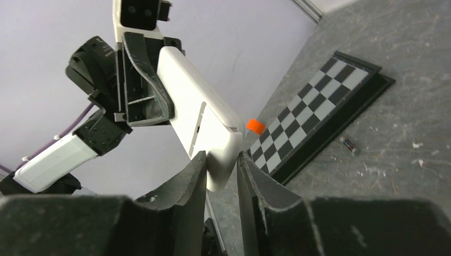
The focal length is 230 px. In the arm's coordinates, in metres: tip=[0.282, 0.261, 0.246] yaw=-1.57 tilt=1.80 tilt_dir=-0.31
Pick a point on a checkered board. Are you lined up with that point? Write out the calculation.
Checkered board: at (342, 76)
Where the gripper would land if lowered straight down: (221, 154)
Offset right in the image ≈ 0.106 m
Offset up in the image ≈ 0.301 m
Image right, in the arm's axes = (cos(yaw), sin(yaw)) = (cos(-1.57), sin(-1.57)) = (0.001, -1.000)
Image up, in the arm's axes = (-sin(yaw), cos(yaw)) = (1.000, 0.001)
Move = offset right × image right + offset up × image up = 0.106 × (0.001, -1.000) + 0.301 × (1.000, 0.001) = (0.301, -0.106) m
New position = tip + move = (0.282, 0.261) + (0.301, -0.106) = (0.583, 0.155) m
Distance to move = √(0.301² + (-0.106)²) = 0.319 m
Lined up (within 0.02 m)? 0.319 ≥ 0.02, so no
